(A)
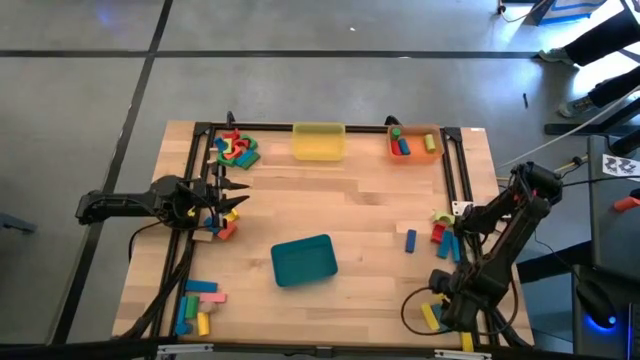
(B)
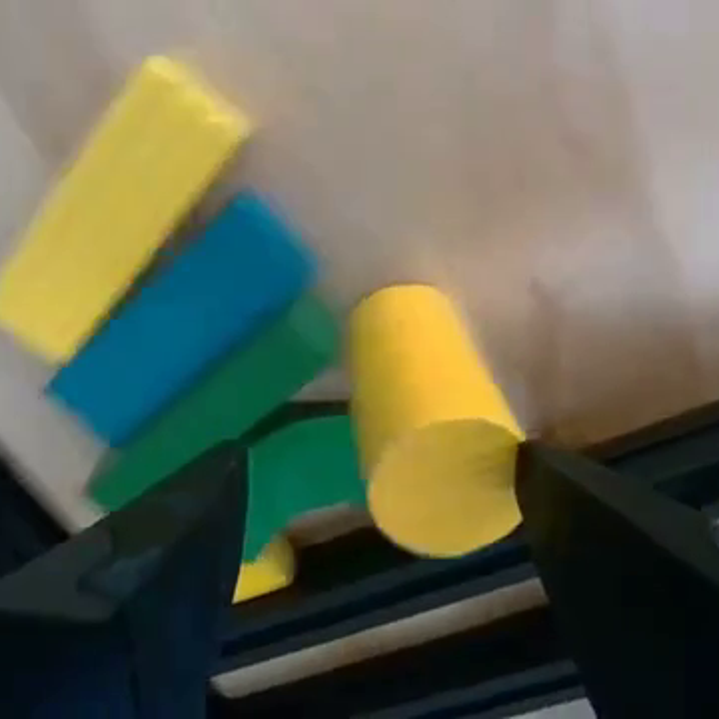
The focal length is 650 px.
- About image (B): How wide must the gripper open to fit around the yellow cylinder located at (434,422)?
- I'd put it at 2.5 centimeters.
